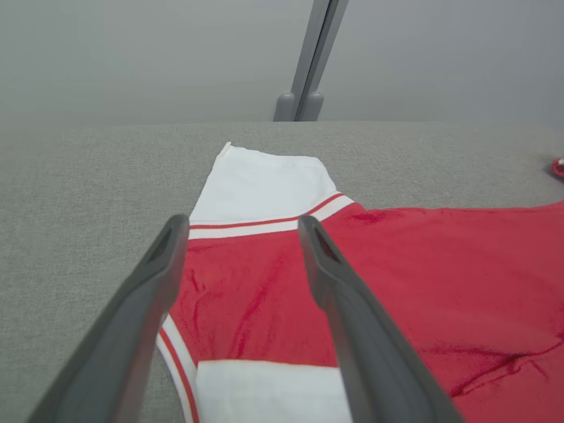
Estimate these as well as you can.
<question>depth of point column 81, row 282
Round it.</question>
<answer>8 inches</answer>
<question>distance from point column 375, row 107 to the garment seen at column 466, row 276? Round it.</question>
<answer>23 inches</answer>
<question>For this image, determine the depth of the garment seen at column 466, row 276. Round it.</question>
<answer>10 inches</answer>
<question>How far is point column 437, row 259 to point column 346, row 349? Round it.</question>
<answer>9 inches</answer>
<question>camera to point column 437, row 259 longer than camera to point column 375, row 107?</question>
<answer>No</answer>
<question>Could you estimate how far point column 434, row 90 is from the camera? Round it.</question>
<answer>29 inches</answer>
